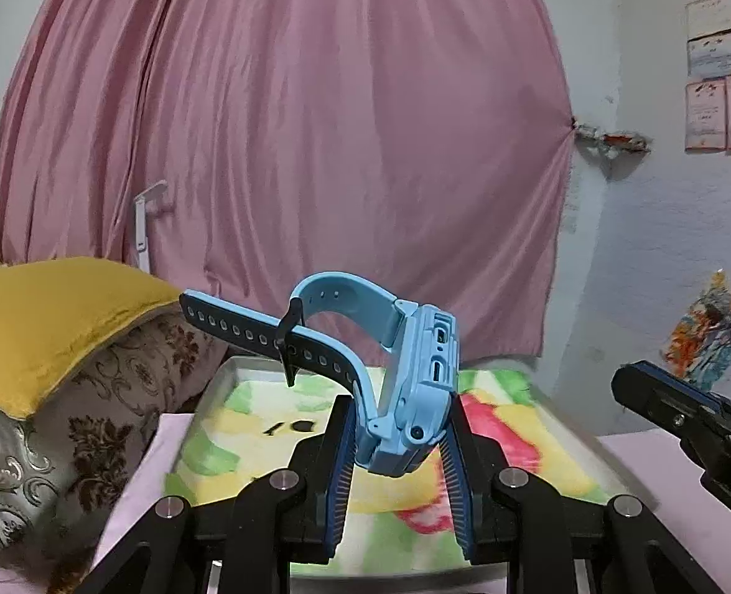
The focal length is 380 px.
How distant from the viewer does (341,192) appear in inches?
49.26

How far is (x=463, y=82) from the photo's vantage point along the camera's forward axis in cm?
116.0

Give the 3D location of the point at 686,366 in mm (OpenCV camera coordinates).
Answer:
(993, 210, 867)

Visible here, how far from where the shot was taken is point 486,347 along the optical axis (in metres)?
1.464

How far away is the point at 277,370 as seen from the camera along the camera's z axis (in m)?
0.386

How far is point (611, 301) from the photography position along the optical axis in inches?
51.24

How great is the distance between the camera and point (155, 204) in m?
1.230

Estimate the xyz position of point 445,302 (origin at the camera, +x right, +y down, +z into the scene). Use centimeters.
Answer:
(29.5, 2.2, 140.0)

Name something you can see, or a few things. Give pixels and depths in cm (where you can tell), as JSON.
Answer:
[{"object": "rubbery strap", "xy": [254, 327], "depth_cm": 12.9}, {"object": "plush mustard-yellow cushion", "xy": [30, 324]}, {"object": "light blue smartwatch", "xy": [410, 380], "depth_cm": 10.2}]

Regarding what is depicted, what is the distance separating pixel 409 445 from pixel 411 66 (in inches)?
52.57

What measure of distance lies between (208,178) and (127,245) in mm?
392

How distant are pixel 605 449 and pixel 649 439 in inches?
6.65

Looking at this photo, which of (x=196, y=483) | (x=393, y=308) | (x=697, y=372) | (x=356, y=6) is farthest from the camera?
(x=356, y=6)

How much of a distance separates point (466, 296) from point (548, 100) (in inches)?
33.07

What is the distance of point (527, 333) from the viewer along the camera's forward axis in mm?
1457

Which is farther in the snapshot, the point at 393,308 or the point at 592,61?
the point at 592,61

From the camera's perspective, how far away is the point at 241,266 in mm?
1326

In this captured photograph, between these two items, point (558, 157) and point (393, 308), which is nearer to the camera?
point (393, 308)
